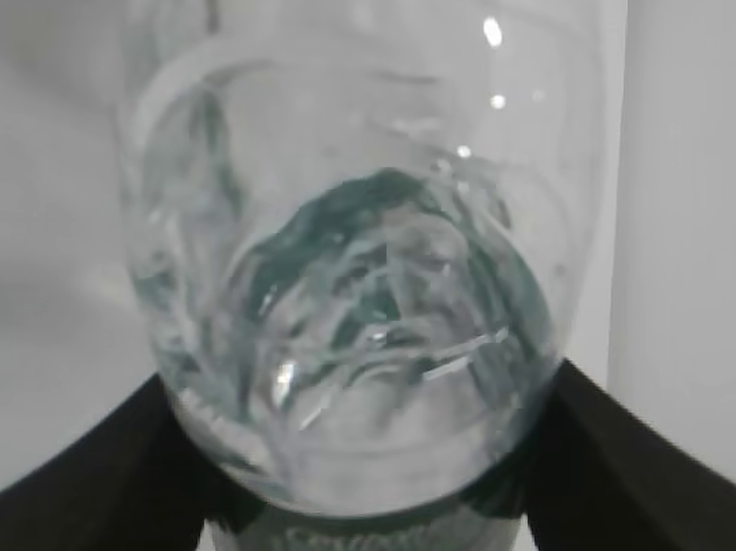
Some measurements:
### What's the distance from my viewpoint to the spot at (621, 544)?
Approximately 7.9 cm.

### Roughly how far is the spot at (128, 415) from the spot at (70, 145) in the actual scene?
About 12.7 cm apart.

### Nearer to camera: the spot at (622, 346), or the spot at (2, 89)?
The spot at (2, 89) is nearer.

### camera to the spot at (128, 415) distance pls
I'd say 9.2 cm.

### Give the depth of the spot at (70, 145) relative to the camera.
The camera is 19.3 cm from the spot at (70, 145).

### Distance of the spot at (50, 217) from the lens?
It's roughly 18.9 cm from the lens.

